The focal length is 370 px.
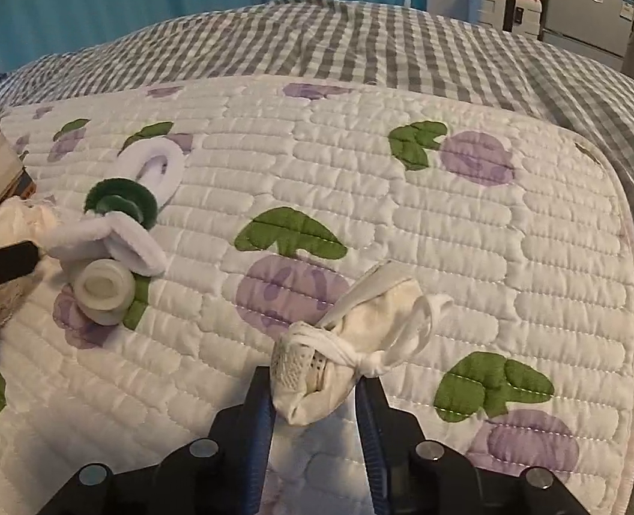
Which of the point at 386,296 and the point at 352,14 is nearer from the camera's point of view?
the point at 386,296

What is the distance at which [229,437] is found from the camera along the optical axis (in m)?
0.081

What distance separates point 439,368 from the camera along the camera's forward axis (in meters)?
0.136

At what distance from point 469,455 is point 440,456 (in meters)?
0.060

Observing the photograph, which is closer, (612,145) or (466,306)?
(466,306)

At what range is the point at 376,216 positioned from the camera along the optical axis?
0.174m

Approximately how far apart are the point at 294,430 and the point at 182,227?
0.116 metres

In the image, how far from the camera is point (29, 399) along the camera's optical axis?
0.433ft

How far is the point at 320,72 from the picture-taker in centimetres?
26.0

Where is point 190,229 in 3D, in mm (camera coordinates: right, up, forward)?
(-66, 15, 184)

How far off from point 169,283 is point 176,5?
158.1 centimetres

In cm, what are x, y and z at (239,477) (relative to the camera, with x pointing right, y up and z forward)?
(-1.7, -4.7, 6.9)

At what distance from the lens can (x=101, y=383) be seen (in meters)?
0.144

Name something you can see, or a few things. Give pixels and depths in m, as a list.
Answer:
- white-and-green roll (117, 222): 0.154 m

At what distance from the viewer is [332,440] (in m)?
0.127

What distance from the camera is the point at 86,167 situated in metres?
0.241

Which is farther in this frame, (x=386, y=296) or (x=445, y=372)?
(x=445, y=372)

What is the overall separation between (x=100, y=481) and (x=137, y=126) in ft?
0.867
